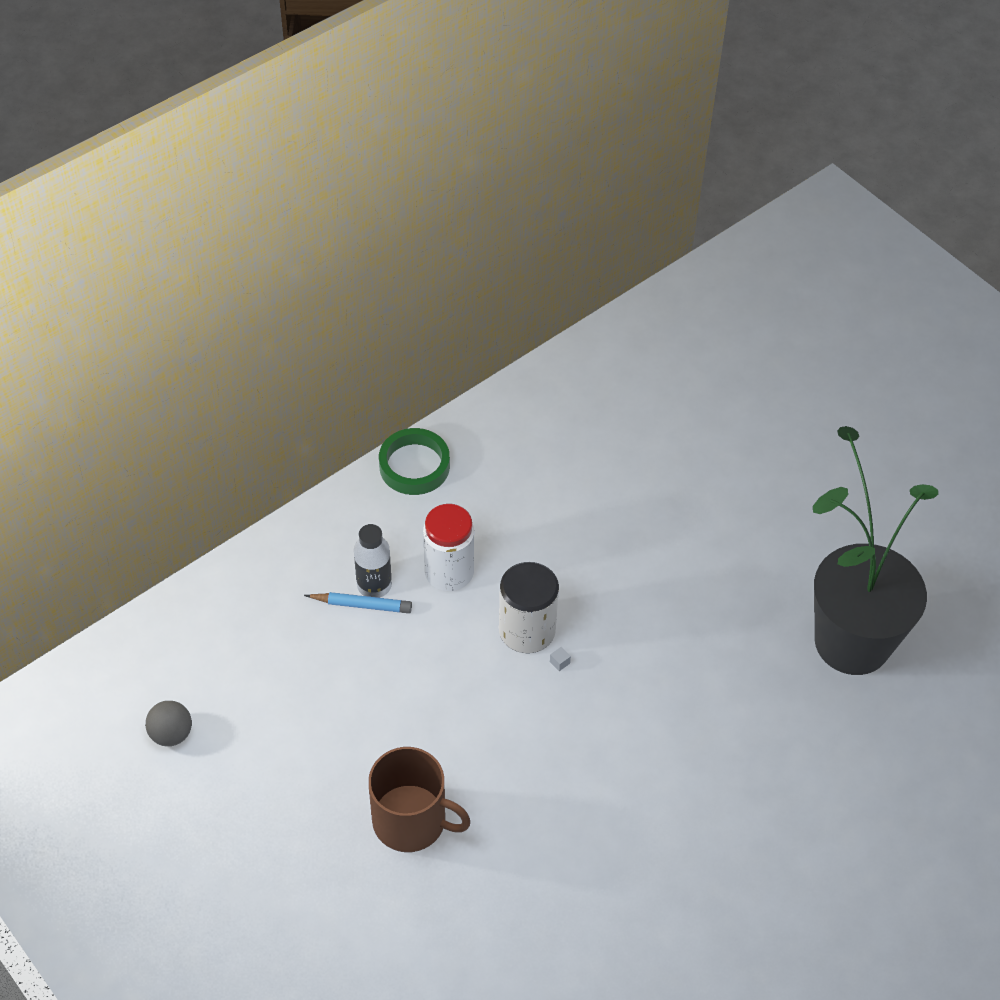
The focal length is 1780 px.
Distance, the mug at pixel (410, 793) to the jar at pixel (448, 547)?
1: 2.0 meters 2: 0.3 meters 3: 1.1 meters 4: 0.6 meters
2: 0.3 meters
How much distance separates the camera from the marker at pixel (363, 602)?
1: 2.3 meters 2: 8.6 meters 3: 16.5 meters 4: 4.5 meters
1: 2.3 meters
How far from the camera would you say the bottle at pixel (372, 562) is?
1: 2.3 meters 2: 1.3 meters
1: 2.3 meters
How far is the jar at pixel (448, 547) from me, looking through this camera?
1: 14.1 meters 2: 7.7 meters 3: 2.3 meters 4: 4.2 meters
3: 2.3 meters
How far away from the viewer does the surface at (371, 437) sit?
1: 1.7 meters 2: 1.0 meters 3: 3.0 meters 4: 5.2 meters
3: 3.0 meters
